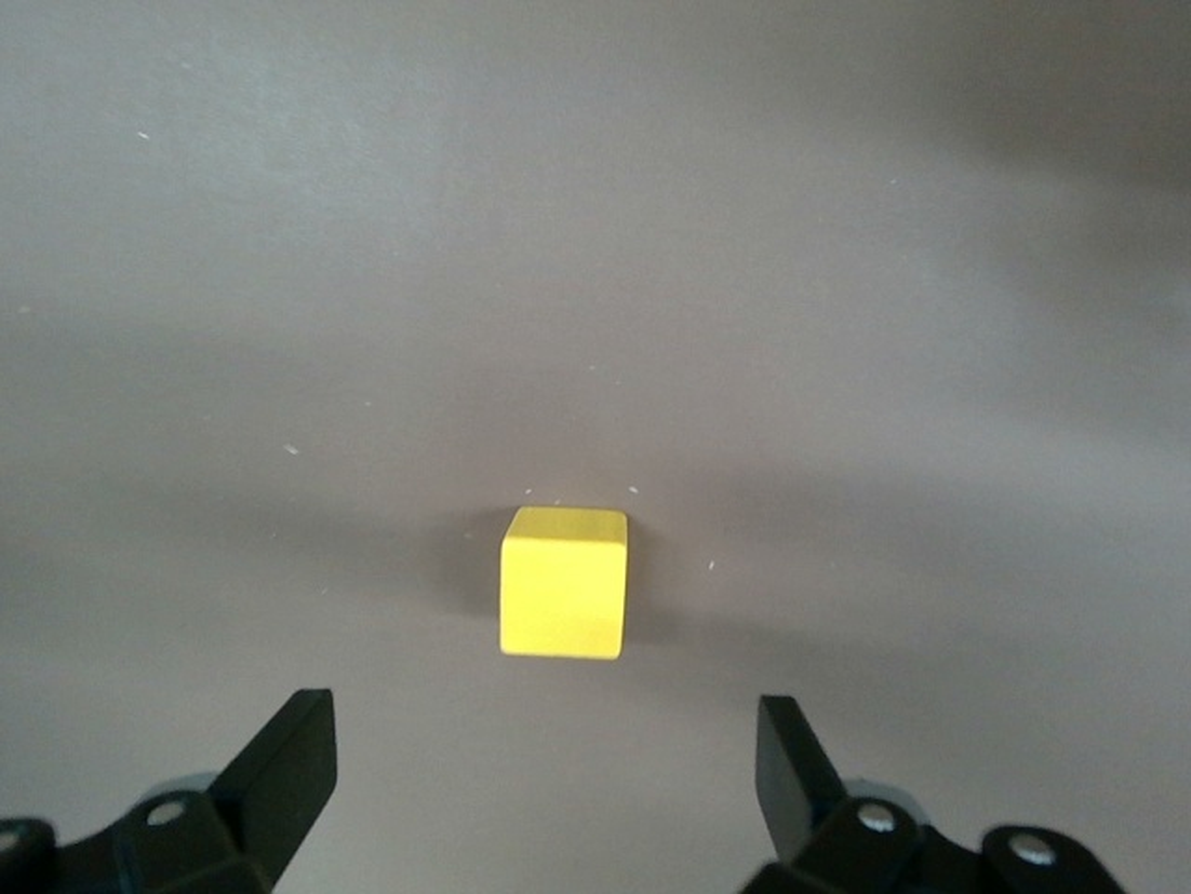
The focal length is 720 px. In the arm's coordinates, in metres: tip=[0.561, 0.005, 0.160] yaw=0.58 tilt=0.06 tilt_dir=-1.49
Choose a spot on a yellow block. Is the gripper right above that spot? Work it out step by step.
Yellow block: at (564, 557)
Spot straight below the gripper: (577, 554)
Gap right in the picture ≈ -0.005 m
Gap up in the picture ≈ -0.002 m
Picture right, in the arm's axes = (cos(yaw), sin(yaw)) = (cos(0.58), sin(0.58)) = (0.836, 0.548)
Picture up, in the arm's axes = (-sin(yaw), cos(yaw)) = (-0.548, 0.836)
Move = gap right × picture right + gap up × picture up = -0.005 × (0.836, 0.548) + (-0.002) × (-0.548, 0.836) = (-0.003, -0.004) m
Target = tip + move = (0.561, 0.005) + (-0.003, -0.004) = (0.558, 0.001) m
Distance to move = √((-0.003)² + (-0.004)²) = 0.005 m
Lined up (within 0.02 m)? 0.005 < 0.02, so yes
